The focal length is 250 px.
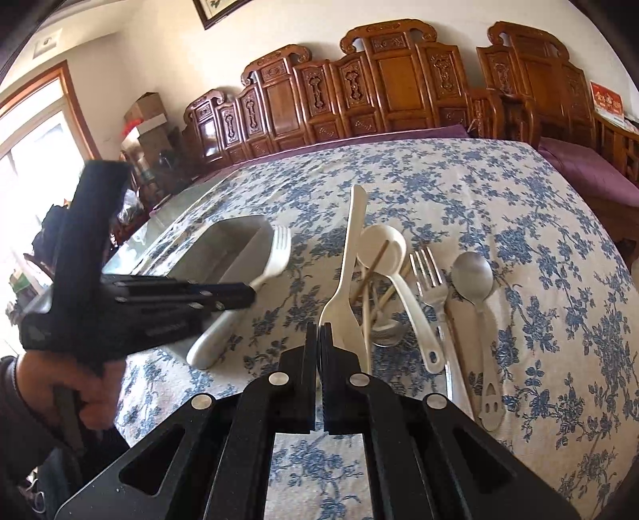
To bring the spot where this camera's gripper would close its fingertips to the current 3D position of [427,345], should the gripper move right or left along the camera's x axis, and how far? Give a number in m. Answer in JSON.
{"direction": "right", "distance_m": 0.081}

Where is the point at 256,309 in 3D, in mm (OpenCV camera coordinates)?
(-69, 45, 271)

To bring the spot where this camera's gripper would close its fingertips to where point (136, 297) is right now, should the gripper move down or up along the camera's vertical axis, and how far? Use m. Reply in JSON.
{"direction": "up", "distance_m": 0.020}

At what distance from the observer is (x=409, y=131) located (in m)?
1.01

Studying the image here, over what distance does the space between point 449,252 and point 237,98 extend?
1.73m

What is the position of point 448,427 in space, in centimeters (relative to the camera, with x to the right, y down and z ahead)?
(3.8, 4.6, 5.4)

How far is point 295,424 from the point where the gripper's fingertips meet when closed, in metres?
0.06

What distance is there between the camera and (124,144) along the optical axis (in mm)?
1459

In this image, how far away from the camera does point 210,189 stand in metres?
0.77

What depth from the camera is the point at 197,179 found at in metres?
1.75

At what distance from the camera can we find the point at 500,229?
24.2 cm

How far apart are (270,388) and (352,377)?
2.9cm

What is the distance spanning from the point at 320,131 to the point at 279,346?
1.34 meters

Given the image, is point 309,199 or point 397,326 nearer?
point 397,326

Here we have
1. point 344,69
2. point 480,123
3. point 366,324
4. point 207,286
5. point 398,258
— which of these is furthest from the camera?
point 344,69

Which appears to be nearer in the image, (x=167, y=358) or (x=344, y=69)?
(x=167, y=358)

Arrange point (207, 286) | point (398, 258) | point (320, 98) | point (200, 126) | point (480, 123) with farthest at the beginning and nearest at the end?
point (200, 126)
point (320, 98)
point (480, 123)
point (398, 258)
point (207, 286)

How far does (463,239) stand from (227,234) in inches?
13.34

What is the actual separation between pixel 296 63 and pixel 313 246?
1.38 metres

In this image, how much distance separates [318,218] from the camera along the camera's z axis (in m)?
0.38

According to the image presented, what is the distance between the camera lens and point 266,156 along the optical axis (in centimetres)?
147.3

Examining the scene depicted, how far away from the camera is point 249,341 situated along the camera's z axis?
0.24 meters

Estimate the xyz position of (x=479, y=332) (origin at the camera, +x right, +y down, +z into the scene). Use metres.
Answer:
(0.134, 0.051, 0.168)

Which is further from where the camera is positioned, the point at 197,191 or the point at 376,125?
the point at 376,125

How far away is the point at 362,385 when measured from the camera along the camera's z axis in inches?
3.00

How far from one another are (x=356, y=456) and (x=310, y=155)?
735mm

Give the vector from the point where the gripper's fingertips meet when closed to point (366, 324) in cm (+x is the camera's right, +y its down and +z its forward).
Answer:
(4.1, 1.1, 7.7)
